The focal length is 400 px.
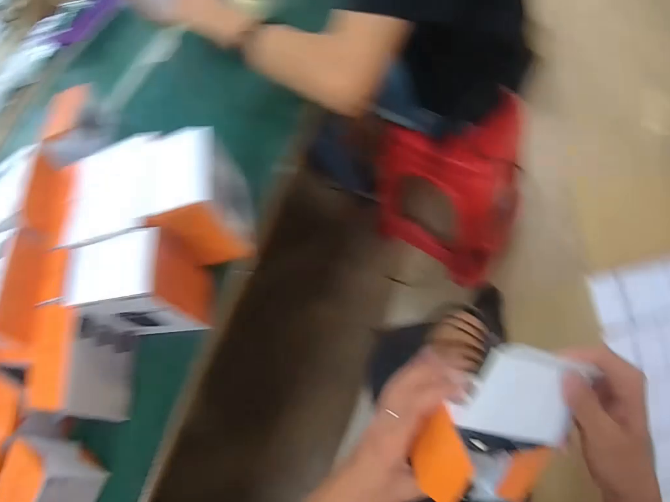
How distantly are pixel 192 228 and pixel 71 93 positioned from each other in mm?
400

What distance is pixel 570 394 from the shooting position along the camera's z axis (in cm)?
23.5

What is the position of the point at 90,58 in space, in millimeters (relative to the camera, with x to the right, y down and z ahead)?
(-656, -543, 851)

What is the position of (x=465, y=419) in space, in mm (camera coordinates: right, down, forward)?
(93, 115, 248)

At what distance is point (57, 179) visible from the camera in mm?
383

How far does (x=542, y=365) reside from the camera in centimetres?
23.7

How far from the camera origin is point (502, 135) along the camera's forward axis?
0.73 m

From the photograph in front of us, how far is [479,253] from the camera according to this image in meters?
1.05

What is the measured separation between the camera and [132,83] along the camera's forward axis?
0.63 meters

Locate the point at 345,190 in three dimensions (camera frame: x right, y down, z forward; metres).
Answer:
(0.034, -0.189, 1.231)

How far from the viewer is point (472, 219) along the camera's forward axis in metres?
0.96

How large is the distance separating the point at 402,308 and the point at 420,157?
17.76 inches

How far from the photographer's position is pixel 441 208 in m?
0.96

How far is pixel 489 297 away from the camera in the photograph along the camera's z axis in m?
1.07
